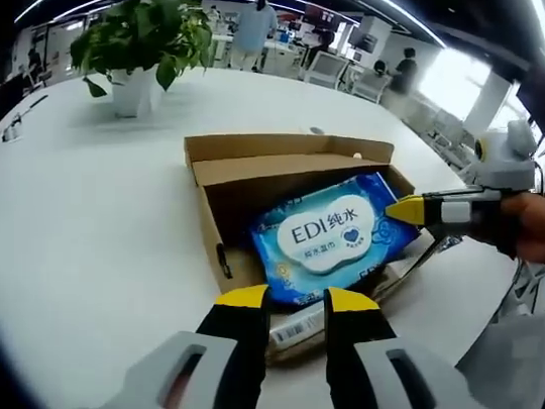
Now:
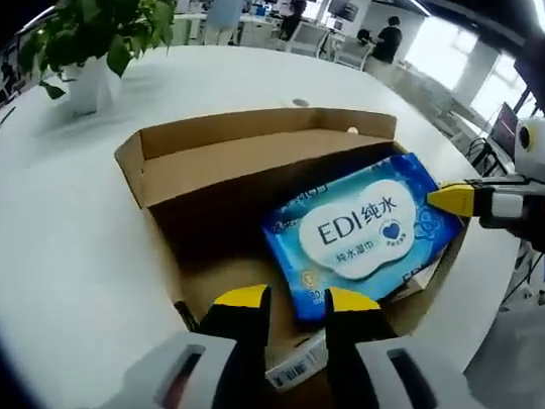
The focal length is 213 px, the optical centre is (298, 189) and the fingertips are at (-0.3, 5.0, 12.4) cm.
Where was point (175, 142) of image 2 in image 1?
[213, 151]
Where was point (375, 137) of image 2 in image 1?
[375, 161]
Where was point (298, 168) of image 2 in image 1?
[297, 179]
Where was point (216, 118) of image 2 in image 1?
[246, 137]
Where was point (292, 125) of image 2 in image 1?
[309, 148]
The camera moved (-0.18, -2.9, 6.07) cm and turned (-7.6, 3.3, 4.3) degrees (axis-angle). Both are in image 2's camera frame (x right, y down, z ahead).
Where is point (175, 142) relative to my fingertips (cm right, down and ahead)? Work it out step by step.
Match in image 1: (213, 151)
Lens distortion: too large to triangulate
Depth ≈ 23.0 cm
Right of the camera ≈ -15.4 cm
Down from the camera ≈ -5.8 cm
From the fingertips = (right, down, depth) − fingertips = (-15.4, -5.8, 23.0) − (-0.3, 5.0, 12.4) = (-15.1, -10.8, 10.6) cm
Between the fingers? no
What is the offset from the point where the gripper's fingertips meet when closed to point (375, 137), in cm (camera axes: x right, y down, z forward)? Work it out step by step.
Match in image 1: (375, 161)
Lens distortion: small
Corrected for the turn = (375, 161) rotated by (7.6, -3.3, -4.3) degrees = (360, 127)
Disparity in x = 360 − 375 = -15 px
Pixels from centre = 360 − 298 = 62 px
Depth = (focal length × move right − pixels from centre × move ahead) / disparity = (213 × (-0.18) − 62 × 6.07) / (-15) = (-38.34 − 376.34) / (-15) = -414.68 / (-15) = 27.6 cm
Right of the camera ≈ 10.8 cm
Down from the camera ≈ -7.2 cm
From the fingertips = (right, down, depth) − fingertips = (10.8, -7.2, 27.6) − (-0.3, 5.0, 12.4) = (11.1, -12.2, 15.2) cm
Between the fingers? no
